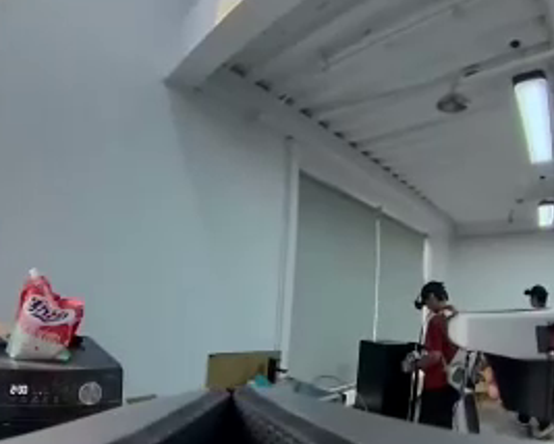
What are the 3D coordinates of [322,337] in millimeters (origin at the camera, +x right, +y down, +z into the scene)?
(440, 1063, 2799)

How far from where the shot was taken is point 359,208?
11.604 ft

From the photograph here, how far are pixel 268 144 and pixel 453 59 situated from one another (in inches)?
55.46

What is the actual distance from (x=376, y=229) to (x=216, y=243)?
243.2 cm

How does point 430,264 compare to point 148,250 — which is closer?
point 148,250

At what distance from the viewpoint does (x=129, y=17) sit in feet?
5.43

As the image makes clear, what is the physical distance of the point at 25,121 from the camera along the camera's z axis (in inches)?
47.60

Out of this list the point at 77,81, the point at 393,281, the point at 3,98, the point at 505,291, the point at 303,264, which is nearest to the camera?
the point at 3,98

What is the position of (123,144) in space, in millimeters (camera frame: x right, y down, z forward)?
(-836, -443, 1575)

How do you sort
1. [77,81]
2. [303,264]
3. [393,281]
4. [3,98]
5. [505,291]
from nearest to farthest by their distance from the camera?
[3,98], [77,81], [303,264], [393,281], [505,291]

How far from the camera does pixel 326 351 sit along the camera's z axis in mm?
2826

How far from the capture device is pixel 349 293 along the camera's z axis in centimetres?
319.5

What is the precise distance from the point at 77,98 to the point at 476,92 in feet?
8.47

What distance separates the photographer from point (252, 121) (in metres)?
2.30

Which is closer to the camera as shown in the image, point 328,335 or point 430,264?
point 328,335

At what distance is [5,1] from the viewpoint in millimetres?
1117

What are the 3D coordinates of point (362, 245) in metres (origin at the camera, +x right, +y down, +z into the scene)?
(0.954, 0.260, 3.480)

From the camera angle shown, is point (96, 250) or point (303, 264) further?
point (303, 264)

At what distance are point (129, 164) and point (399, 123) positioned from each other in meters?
2.18

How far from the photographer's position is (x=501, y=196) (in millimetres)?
3809

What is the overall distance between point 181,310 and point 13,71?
5.249ft

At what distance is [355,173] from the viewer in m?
3.17

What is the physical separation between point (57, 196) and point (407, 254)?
14.160ft
